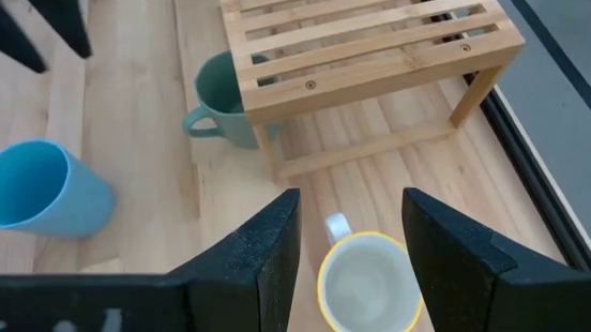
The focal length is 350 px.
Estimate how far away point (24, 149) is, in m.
0.348
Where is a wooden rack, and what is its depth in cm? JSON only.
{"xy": [333, 10], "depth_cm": 32.5}
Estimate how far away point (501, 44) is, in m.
0.312
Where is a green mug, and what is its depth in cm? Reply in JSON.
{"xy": [216, 86], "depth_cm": 40.3}
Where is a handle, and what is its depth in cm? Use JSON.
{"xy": [198, 114], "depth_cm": 37.5}
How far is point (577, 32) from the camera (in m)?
1.579
